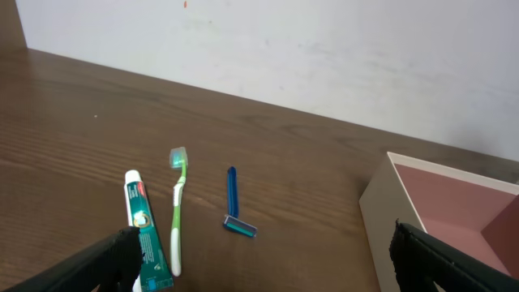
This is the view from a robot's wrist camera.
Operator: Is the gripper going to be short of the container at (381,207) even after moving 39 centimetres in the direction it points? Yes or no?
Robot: no
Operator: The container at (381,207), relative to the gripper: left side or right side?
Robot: right
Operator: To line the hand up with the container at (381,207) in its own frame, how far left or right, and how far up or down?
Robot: 13.8 centimetres to the right, 12.4 centimetres down
